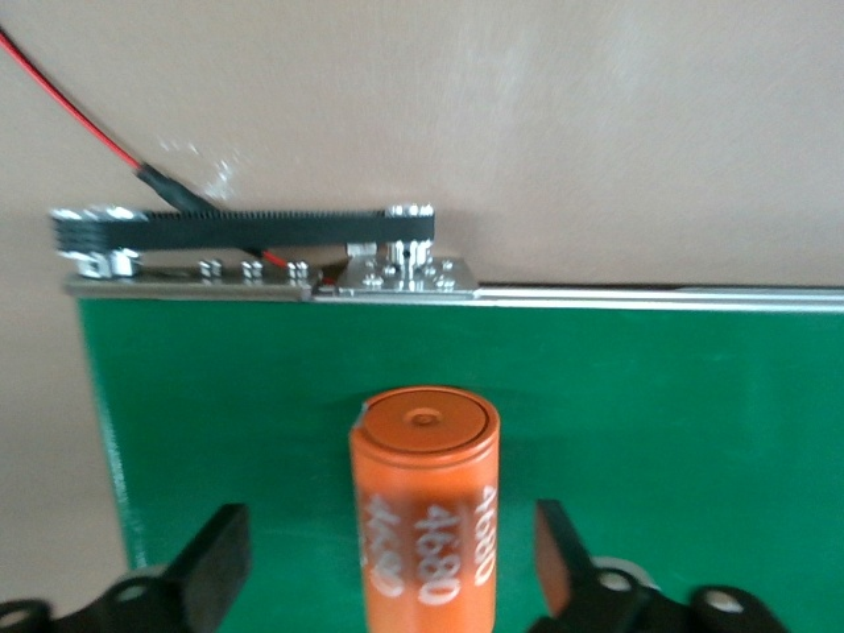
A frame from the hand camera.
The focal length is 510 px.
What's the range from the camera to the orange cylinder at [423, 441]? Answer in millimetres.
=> roughly 144 mm
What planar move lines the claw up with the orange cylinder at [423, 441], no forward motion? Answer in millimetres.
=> 10 mm right / 30 mm up
